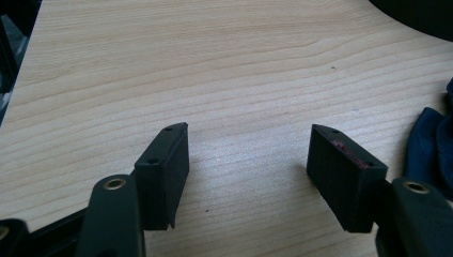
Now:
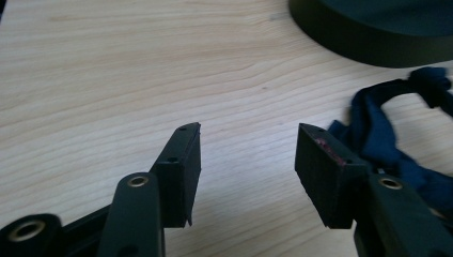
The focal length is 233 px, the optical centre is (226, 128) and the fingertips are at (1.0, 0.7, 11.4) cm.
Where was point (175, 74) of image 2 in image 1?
[229, 48]
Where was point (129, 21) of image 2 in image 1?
out of view
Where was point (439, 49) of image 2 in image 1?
out of view
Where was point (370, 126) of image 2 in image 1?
out of view
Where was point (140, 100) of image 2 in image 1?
[190, 75]
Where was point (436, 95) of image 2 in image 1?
out of view
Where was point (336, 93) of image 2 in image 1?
[422, 77]
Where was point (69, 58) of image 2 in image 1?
[114, 28]
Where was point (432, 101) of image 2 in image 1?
out of view
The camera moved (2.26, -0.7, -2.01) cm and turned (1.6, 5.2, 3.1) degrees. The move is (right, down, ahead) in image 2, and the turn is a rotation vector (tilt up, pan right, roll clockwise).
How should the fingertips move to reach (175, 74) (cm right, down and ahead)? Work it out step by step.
Same point in image 1: (229, 48)
Lens distortion: small
Without the rotation = (229, 48) rotated by (-1.6, -5.2, -3.1) degrees = (204, 55)
Disparity in x = 204 − 175 = 29 px
Pixels from centre = 204 − 226 = -22 px
Depth = (focal length × move right − pixels from centre × move ahead) / disparity = (233 × 2.26 − (-22) × (-2.01)) / 29 = (526.58 − 44.22) / 29 = 482.36 / 29 = 16.6 cm
Right of the camera = (x − centre x) × depth / focal length = (175 − 226) × 16.6 / 233 = -3.6 cm
Down from the camera = (y − centre y) × depth / focal length = (74 − 128) × 16.6 / 233 = -3.8 cm
From the fingertips = (right, down, depth) − fingertips = (-3.6, -3.8, 16.6) − (1.0, 0.7, 11.4) = (-4.6, -4.5, 5.2) cm
Would the fingertips close on that exact spot? no
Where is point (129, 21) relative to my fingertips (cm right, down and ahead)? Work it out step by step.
Same point in image 1: out of view, so can't triangulate
Depth ≈ 19.9 cm
Right of the camera = (x − centre x) × depth / focal length = (129 − 226) × 19.9 / 233 = -8.3 cm
Down from the camera = (y − centre y) × depth / focal length = (21 − 128) × 19.9 / 233 = -9.1 cm
From the fingertips = (right, down, depth) − fingertips = (-8.3, -9.1, 19.9) − (1.0, 0.7, 11.4) = (-9.3, -9.8, 8.5) cm
Would the fingertips close on that exact spot? no
